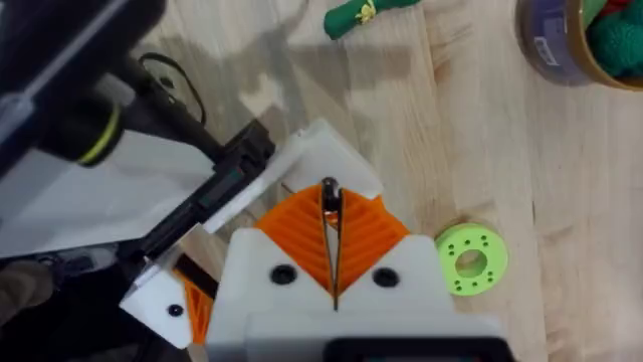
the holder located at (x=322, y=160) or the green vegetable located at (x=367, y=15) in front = holder
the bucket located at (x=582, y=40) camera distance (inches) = 11.1
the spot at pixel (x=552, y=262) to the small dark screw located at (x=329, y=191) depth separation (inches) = 10.5
